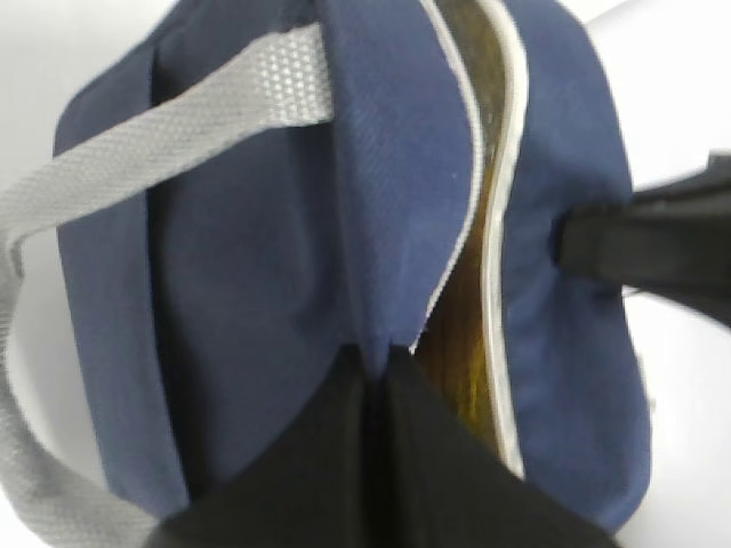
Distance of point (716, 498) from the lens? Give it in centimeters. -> 75.0
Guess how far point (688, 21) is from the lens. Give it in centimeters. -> 55.3
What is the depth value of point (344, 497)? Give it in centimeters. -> 6.6
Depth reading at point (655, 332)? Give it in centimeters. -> 67.2
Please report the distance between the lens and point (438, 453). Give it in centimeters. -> 7.8
